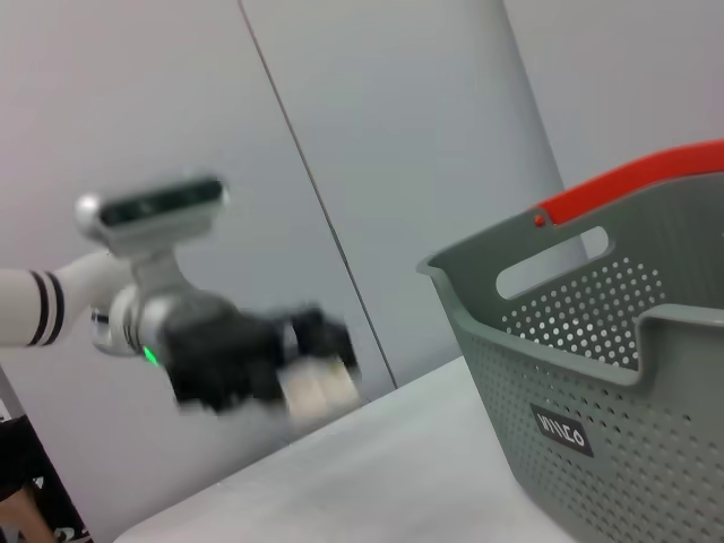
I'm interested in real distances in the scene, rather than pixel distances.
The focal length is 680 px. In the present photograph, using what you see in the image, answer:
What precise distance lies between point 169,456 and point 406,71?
0.53 meters

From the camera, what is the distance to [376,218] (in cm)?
84.3

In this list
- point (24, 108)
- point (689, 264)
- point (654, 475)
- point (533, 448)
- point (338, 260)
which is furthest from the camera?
point (338, 260)

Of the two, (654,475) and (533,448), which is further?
(533,448)

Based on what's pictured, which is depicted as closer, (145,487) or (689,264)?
(689,264)

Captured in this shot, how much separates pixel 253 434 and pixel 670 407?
1.984 feet

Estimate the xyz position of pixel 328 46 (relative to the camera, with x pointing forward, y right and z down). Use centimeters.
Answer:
(80.5, -4.7, -26.5)

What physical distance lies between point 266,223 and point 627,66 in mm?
419

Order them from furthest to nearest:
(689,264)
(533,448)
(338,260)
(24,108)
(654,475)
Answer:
(338,260)
(24,108)
(689,264)
(533,448)
(654,475)

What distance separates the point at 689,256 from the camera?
0.59 m

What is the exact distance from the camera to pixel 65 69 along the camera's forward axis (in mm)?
726

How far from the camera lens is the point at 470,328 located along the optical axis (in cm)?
44.5

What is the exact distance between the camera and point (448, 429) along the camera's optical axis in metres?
0.68

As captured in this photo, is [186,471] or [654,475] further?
[186,471]

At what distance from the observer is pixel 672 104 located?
0.63 metres

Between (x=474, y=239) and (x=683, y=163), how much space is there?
0.615ft

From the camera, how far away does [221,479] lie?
31.58 inches

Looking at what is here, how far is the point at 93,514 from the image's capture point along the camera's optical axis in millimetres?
771

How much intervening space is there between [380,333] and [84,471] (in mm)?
371

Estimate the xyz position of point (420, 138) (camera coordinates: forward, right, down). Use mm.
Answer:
(848, 63, -167)

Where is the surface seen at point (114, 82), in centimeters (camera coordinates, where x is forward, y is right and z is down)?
(74.2, -27.3, -20.6)

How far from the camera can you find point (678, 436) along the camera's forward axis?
0.29m

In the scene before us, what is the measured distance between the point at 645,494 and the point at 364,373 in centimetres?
53.6
